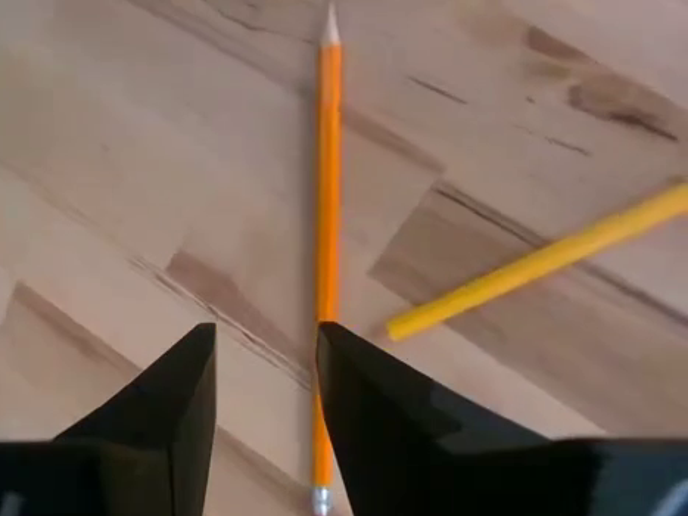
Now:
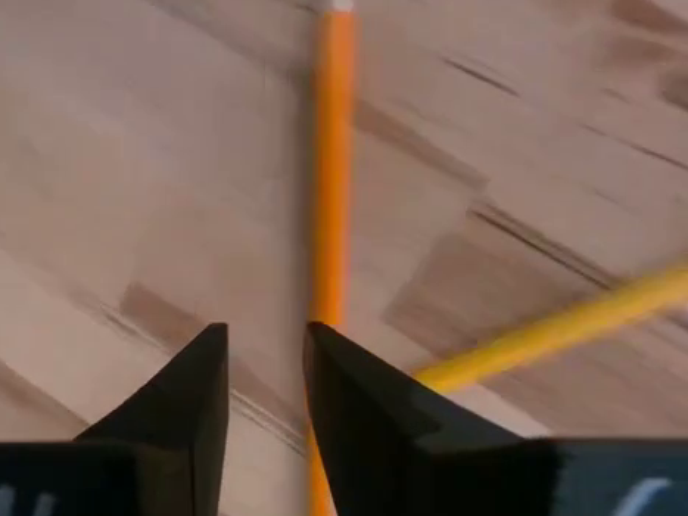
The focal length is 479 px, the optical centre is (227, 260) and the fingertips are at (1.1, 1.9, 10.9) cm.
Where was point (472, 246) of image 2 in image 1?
[436, 216]
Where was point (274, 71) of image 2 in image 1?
[286, 87]
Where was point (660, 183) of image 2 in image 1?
[572, 166]
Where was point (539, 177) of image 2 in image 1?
[484, 163]
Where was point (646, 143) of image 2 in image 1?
[559, 137]
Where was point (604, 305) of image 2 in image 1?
[537, 261]
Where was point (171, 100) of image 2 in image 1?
[210, 109]
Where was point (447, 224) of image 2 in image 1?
[416, 200]
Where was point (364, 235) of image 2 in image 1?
[355, 209]
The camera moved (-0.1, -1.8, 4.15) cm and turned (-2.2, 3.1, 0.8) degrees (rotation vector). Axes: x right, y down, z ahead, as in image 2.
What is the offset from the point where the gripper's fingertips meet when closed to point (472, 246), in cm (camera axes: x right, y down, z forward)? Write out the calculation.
In image 1: (436, 216)
Lens distortion: small
Without the rotation = (436, 216) rotated by (2.2, -3.1, -0.8) degrees = (406, 196)
Parallax in x = 406 - 472 = -66 px
Pixels from centre = 406 - 227 = 179 px
Depth = (focal length · move right - pixels from centre · move ahead) / parallax = (479 · (-0.1) - 179 · 4.15) / (-66) = (-47.9 - 742.85) / (-66) = -790.75 / (-66) = 12.0 cm
Right of the camera = (x - centre x) · depth / focal length = (472 - 227) · 12.0 / 479 = 6.1 cm
Down from the camera = (y - centre y) · depth / focal length = (246 - 260) · 12.0 / 479 = -0.4 cm
Offset = (right, down, depth) - fingertips = (6.1, -0.4, 12.0) - (1.1, 1.9, 10.9) = (5.0, -2.3, 1.1) cm
Would the fingertips close on that exact spot? no
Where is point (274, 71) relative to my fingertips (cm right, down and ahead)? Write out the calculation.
In image 1: (286, 87)
Lens distortion: small
Without the rotation = (286, 87) rotated by (2.2, -3.1, -0.8) degrees = (258, 66)
Parallax in x = 258 - 274 = -16 px
Pixels from centre = 258 - 227 = 31 px
Depth = (focal length · move right - pixels from centre · move ahead) / parallax = (479 · (-0.1) - 31 · 4.15) / (-16) = (-47.9 - 128.65) / (-16) = -176.55 / (-16) = 11.0 cm
Right of the camera = (x - centre x) · depth / focal length = (274 - 227) · 11.0 / 479 = 1.1 cm
Down from the camera = (y - centre y) · depth / focal length = (71 - 260) · 11.0 / 479 = -4.3 cm
Offset = (right, down, depth) - fingertips = (1.1, -4.3, 11.0) - (1.1, 1.9, 10.9) = (0.0, -6.2, 0.1) cm
Would the fingertips close on that exact spot? no
